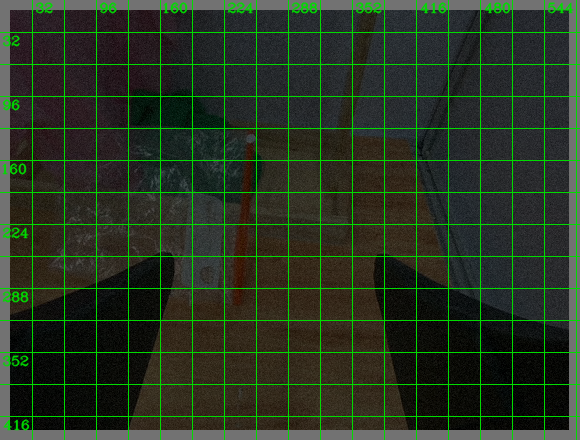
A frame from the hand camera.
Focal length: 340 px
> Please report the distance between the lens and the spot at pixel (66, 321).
7.7 cm
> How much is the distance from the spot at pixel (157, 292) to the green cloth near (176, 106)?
56.5 cm
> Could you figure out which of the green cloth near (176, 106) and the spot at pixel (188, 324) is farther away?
the green cloth near (176, 106)
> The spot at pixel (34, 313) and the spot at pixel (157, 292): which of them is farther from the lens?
the spot at pixel (157, 292)
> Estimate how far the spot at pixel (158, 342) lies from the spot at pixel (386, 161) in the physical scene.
52.2 cm
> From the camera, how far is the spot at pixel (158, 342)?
42.2 cm
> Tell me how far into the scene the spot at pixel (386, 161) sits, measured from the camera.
68.5 cm
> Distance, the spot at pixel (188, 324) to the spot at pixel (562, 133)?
51.0 cm
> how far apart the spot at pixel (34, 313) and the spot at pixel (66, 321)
1.1 cm
